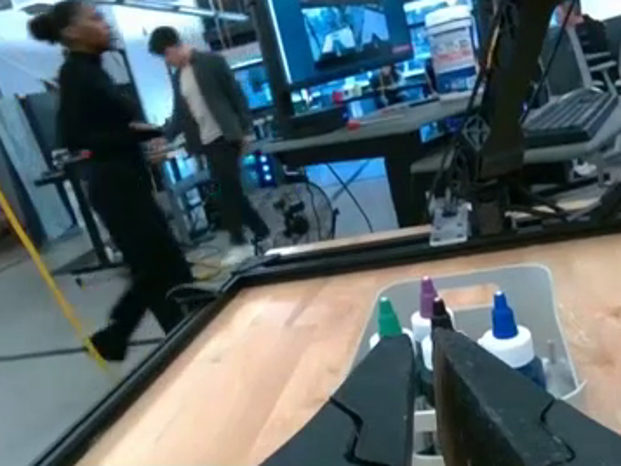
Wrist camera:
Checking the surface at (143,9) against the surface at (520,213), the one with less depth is the surface at (520,213).
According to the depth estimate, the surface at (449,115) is 116.1 centimeters from the camera.
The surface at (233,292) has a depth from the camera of 82.1 centimeters.
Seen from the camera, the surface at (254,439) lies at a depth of 46.1 centimeters.
